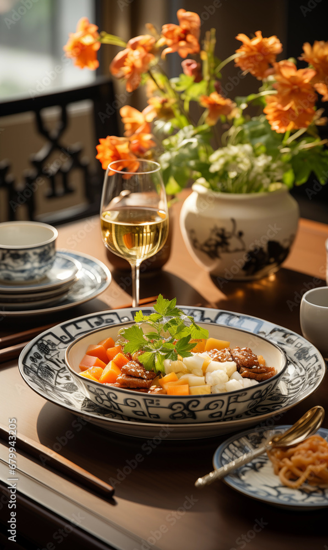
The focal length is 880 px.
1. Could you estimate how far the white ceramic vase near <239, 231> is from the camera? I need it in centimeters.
118.7 cm.
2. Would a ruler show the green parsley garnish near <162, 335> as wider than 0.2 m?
No.
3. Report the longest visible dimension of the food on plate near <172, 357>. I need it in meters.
0.189 m.
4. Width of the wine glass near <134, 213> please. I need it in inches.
3.1 in.
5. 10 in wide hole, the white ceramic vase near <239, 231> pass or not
Yes.
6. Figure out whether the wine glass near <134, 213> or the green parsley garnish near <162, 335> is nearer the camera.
The green parsley garnish.
